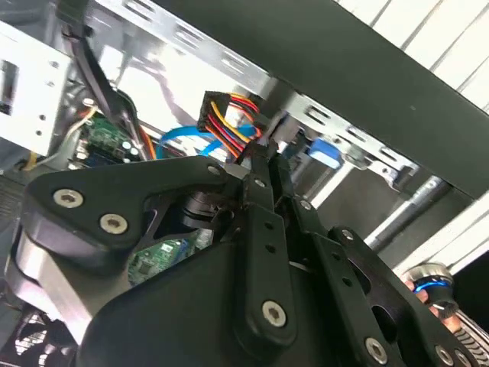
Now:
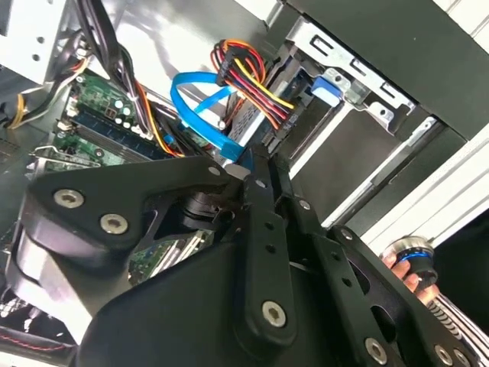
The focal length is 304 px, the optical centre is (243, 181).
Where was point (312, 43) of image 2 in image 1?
[307, 113]
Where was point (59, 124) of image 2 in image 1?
[70, 165]
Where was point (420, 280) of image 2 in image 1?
[440, 309]
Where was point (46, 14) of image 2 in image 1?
[46, 95]
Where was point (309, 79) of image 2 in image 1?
[307, 141]
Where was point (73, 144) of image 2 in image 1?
hidden
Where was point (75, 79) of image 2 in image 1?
[84, 123]
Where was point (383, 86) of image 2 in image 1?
[383, 150]
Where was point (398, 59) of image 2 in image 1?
[397, 126]
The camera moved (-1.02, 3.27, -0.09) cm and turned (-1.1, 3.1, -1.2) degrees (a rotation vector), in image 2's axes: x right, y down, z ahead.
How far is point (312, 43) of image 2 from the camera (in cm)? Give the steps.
Match in image 1: (307, 113)
Lens distortion: small
Without the rotation = (307, 113) rotated by (1.1, -3.1, 1.2) degrees = (292, 109)
Parallax in y = 109 - 43 = 66 px
Pixels from centre = 109 - 181 = -72 px
Depth = (focal length · move down - pixels from centre · move ahead) / parallax = (304 · 3.27 - (-72) · (-0.09)) / 66 = (994.08 - 6.48) / 66 = 987.6 / 66 = 15.0 cm
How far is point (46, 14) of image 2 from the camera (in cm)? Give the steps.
Match in image 1: (46, 95)
Lens distortion: small
Without the rotation = (46, 95) rotated by (1.1, -3.1, 1.2) degrees = (23, 81)
Parallax in y = 81 - 14 = 67 px
Pixels from centre = 81 - 181 = -100 px
Depth = (focal length · move down - pixels from centre · move ahead) / parallax = (304 · 3.27 - (-100) · (-0.09)) / 67 = (994.08 - 9) / 67 = 985.08 / 67 = 14.7 cm
